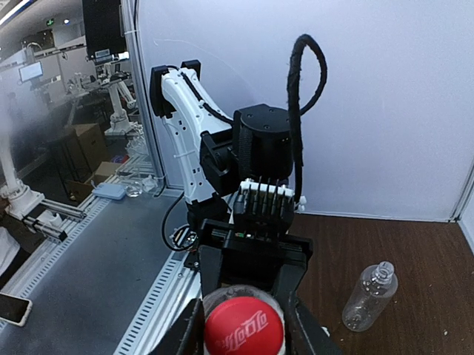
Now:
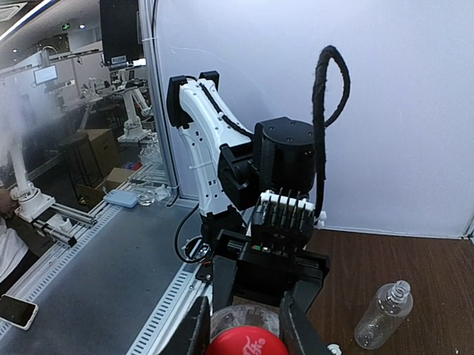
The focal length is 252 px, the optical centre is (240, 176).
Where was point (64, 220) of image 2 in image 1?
[54, 215]
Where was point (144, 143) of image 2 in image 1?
[130, 135]
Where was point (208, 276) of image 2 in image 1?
[196, 264]
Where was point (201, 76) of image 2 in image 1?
[182, 65]
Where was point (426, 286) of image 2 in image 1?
[413, 269]
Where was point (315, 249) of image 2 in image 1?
[301, 234]
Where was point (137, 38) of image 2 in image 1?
[120, 31]
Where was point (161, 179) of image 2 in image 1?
[148, 170]
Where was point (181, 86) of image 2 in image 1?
[162, 76]
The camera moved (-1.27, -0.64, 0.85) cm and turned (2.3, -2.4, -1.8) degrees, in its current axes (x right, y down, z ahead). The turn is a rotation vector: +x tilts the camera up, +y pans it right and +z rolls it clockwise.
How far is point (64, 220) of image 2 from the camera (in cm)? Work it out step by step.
In image 1: (54, 215)
Lens distortion: too large to triangulate
Depth by eye ~ 75.9 cm
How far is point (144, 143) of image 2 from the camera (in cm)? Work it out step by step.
In image 1: (130, 135)
Lens distortion: too large to triangulate
Depth by eye ~ 127.2 cm
